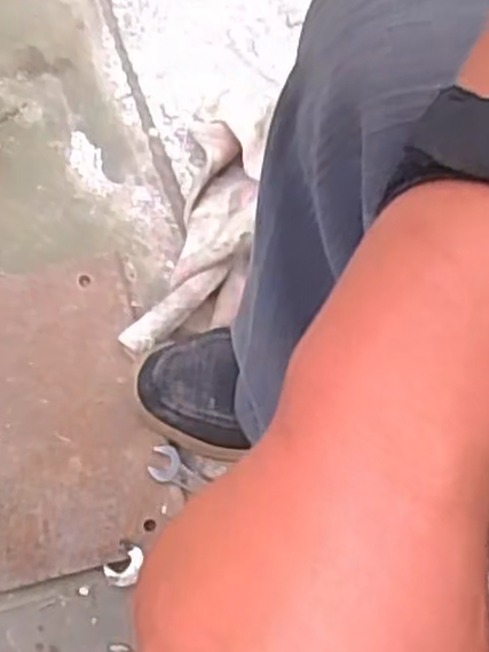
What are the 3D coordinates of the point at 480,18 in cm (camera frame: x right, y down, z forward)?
(7.1, -9.5, 28.1)

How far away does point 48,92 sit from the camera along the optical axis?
0.777 metres

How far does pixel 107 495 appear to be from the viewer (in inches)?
26.51

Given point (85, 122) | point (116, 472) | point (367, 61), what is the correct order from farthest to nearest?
point (85, 122)
point (116, 472)
point (367, 61)

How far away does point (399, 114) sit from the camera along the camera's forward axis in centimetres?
30.3

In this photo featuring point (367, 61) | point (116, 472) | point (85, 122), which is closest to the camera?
point (367, 61)

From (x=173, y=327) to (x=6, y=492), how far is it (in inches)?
7.66

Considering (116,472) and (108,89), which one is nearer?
(116,472)

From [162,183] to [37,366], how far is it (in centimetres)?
20.4

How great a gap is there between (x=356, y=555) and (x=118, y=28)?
30.33 inches

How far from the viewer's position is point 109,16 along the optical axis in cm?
86.2

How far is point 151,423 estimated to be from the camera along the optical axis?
678 millimetres

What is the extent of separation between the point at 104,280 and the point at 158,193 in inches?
4.02

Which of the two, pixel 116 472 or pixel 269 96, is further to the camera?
pixel 269 96

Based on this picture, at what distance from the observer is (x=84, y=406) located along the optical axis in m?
0.698

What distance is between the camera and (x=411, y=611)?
0.192m

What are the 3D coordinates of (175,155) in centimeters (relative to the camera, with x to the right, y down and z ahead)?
(-6.4, -15.3, 76.9)

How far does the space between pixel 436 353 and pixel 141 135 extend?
0.626 m

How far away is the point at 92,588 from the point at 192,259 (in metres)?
0.283

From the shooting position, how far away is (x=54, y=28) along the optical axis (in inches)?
32.24

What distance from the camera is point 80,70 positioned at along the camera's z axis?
792 mm

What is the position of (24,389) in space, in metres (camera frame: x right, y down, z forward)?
(-0.188, 0.054, 0.698)
